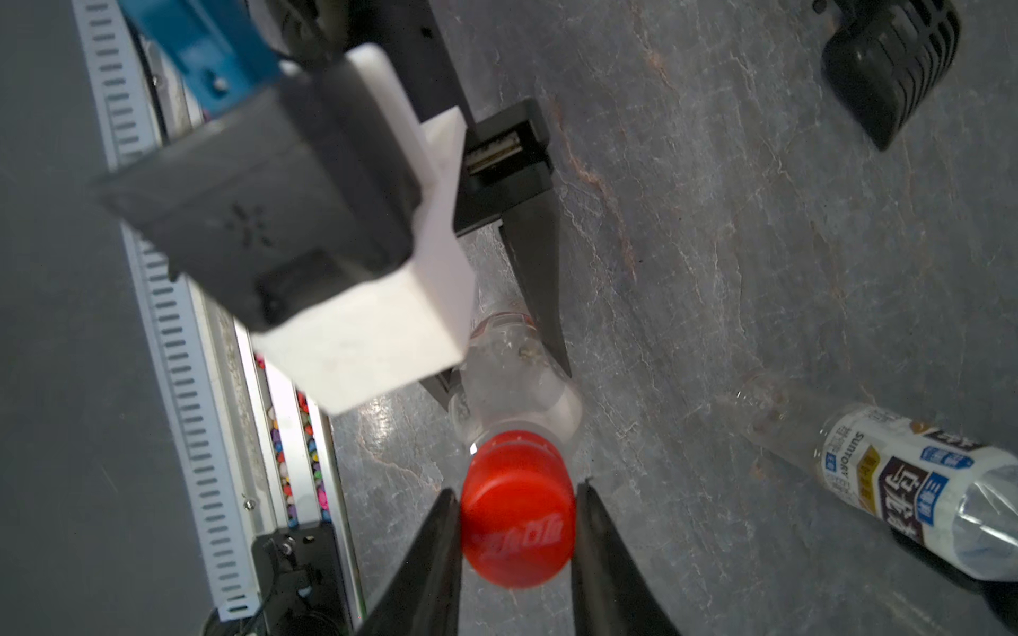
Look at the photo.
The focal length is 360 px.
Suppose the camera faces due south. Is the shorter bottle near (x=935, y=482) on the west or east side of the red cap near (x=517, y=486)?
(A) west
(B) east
A
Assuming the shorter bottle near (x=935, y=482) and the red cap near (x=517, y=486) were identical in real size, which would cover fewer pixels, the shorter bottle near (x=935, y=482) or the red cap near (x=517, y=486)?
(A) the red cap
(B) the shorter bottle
B
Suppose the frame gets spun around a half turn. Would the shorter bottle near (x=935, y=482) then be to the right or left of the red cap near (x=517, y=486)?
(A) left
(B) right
A
